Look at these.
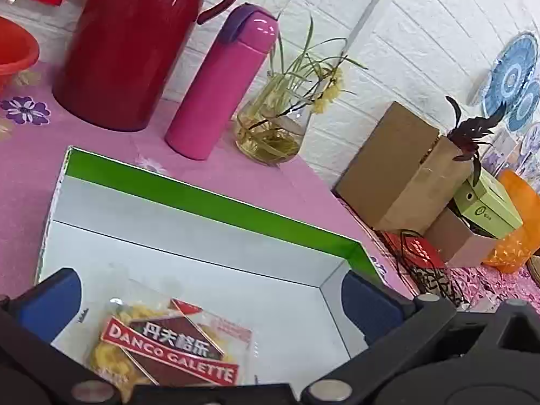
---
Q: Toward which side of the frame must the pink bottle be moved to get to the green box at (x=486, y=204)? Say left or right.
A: Right.
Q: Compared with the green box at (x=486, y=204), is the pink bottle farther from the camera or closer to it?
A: Closer.
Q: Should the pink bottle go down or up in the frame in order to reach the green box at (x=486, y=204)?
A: Down.
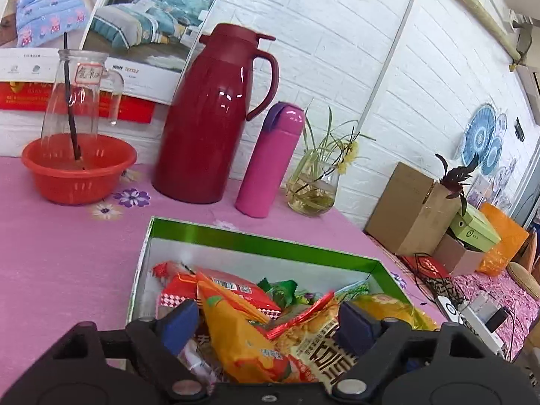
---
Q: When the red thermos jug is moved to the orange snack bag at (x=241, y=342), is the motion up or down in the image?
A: Down.
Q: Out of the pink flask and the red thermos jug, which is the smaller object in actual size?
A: The pink flask.
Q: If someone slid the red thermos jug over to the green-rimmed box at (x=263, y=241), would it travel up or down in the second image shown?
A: Down.
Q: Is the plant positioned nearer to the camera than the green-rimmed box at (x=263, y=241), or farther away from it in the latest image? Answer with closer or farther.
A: Farther.
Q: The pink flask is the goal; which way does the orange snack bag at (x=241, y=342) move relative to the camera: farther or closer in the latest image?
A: Farther.
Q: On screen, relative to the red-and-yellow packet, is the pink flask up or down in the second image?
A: Up.
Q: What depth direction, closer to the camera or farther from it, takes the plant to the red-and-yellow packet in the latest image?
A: Closer.
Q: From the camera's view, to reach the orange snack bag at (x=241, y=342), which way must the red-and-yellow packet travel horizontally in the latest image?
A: Left.
